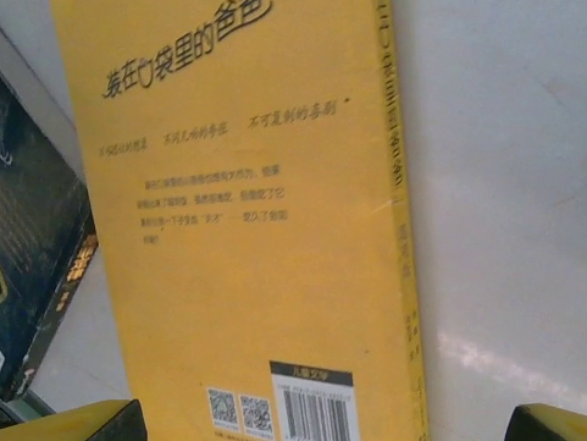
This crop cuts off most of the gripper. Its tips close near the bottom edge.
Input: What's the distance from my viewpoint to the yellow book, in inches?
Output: 6.4
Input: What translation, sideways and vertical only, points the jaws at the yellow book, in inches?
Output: left by 1.0, up by 0.1
